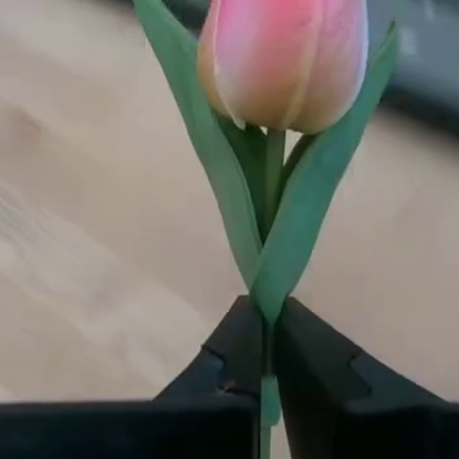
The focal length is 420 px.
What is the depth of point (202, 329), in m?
0.22
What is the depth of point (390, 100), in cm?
25.1
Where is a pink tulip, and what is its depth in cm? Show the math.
Position in the image: (282, 53)
Edge pixels: (198, 66), (366, 66)
Size in pixels = 366 - 198 = 168 px
Real size ≈ 3.4 cm
Depth = focal length × real size / size in pixels = 420 × 3.4 / 168 = 8.5 cm
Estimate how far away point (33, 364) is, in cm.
22.7
